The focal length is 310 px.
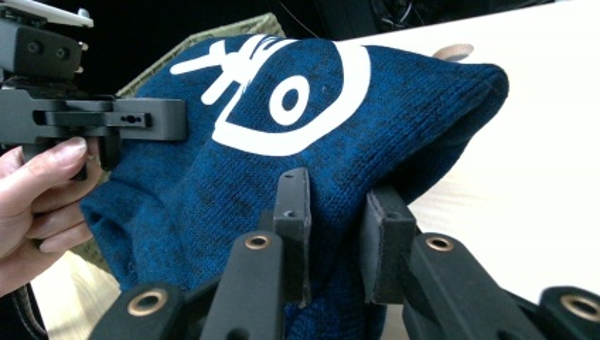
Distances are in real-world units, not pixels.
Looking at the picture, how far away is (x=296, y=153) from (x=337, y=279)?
0.040 meters

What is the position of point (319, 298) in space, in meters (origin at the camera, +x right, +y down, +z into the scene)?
(0.005, 0.035, 0.084)

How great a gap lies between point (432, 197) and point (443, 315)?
219 millimetres

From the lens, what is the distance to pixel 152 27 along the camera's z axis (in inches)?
43.99

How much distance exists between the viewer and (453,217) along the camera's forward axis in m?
0.232

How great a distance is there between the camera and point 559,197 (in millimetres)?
207

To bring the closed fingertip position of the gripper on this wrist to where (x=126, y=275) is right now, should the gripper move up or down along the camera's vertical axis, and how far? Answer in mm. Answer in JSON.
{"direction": "down", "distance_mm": 56}

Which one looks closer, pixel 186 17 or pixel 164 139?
pixel 164 139

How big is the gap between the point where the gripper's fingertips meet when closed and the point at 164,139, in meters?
0.115

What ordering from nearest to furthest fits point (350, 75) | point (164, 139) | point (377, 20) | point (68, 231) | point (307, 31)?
point (350, 75), point (164, 139), point (68, 231), point (377, 20), point (307, 31)

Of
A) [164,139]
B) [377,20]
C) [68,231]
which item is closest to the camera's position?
[164,139]

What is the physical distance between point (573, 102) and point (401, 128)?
272mm

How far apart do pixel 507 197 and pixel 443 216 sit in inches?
1.79

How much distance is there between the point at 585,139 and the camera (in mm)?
227

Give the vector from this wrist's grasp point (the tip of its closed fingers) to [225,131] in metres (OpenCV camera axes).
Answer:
(-0.040, -0.023, 0.018)

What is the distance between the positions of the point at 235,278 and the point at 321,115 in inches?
2.38

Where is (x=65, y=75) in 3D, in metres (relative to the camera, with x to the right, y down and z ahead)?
(-0.174, -0.070, 0.228)

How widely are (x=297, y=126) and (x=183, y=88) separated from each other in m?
0.127

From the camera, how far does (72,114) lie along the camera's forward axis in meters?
0.167

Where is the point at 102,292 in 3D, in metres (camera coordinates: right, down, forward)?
(-0.244, 0.152, 0.378)

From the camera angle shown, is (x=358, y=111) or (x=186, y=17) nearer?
(x=358, y=111)

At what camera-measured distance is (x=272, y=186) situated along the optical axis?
0.100 meters

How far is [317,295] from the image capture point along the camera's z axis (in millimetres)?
85

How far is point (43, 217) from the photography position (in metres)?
0.206

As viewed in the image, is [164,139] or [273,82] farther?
[164,139]

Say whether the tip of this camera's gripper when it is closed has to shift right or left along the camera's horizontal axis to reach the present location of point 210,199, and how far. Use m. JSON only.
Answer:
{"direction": "left", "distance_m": 0.042}

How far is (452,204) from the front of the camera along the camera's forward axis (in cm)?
24.0
